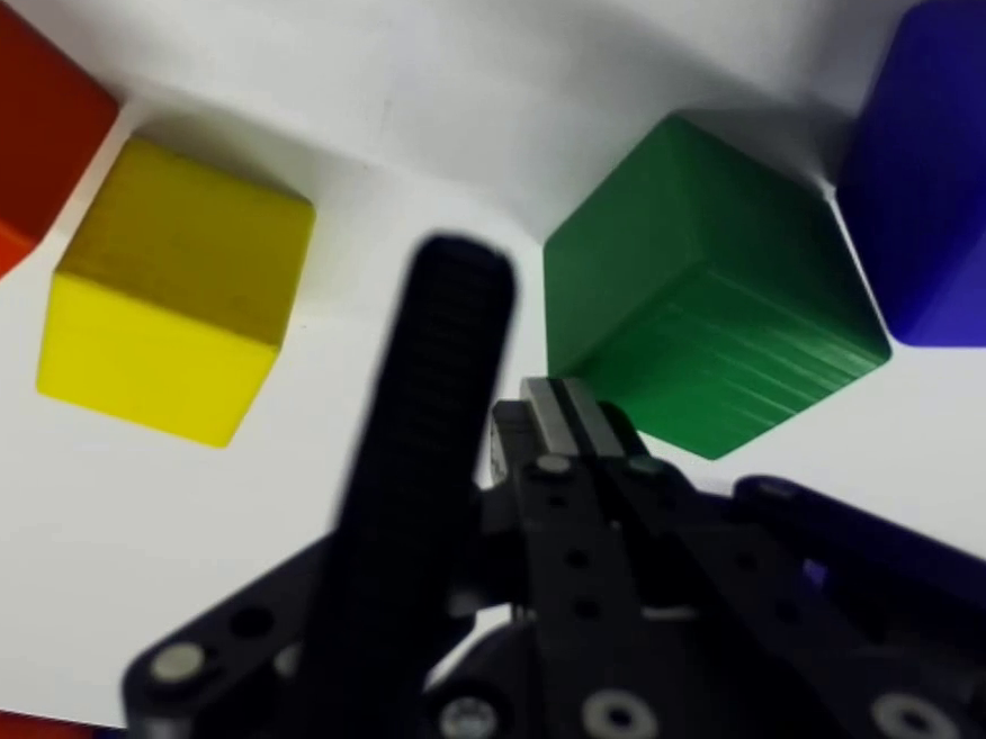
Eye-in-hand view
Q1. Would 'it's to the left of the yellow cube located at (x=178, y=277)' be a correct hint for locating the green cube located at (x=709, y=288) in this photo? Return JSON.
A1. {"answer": "no"}

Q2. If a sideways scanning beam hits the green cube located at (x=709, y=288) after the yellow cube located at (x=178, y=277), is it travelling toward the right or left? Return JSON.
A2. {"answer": "right"}

